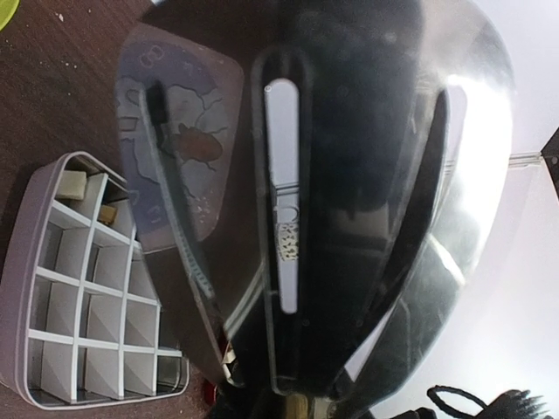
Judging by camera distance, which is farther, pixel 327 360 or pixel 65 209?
pixel 65 209

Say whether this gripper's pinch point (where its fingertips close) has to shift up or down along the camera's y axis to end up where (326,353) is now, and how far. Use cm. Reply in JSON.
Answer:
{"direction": "up", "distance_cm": 2.1}

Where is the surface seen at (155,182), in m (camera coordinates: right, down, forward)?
(-0.028, -0.008, 0.057)

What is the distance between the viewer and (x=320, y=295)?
0.192 feet

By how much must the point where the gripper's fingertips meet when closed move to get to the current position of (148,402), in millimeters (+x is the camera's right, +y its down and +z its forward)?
(-157, 153, 165)

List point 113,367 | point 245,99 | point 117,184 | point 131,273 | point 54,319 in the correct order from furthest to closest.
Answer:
1. point 131,273
2. point 117,184
3. point 113,367
4. point 54,319
5. point 245,99

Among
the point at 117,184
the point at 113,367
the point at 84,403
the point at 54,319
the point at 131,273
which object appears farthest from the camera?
the point at 131,273

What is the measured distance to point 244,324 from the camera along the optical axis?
0.063 m

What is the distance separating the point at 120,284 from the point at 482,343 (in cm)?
84.2

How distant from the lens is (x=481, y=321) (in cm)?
65.7

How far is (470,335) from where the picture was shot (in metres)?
0.653

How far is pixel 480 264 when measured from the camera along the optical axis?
28.24 inches

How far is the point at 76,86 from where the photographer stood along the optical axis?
222mm

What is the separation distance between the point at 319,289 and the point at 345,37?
0.049 meters

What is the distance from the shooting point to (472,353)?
63.2 centimetres

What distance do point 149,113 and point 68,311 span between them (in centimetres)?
19.0

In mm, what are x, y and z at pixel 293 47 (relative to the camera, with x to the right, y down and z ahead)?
(1, -30, 46)

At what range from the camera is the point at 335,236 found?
5.5cm

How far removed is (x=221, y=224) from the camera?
0.188ft

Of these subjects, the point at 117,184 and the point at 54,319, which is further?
the point at 117,184

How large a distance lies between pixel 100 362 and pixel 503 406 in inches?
11.13

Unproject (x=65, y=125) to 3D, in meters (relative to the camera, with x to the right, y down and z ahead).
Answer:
(-0.207, -0.087, 0.212)

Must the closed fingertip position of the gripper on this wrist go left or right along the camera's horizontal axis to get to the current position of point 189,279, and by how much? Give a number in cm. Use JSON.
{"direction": "left", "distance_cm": 2.3}

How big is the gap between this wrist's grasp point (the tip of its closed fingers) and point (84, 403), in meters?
0.170

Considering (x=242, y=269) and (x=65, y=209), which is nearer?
(x=242, y=269)

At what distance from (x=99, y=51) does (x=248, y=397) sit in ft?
1.178

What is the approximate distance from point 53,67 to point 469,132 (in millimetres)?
318
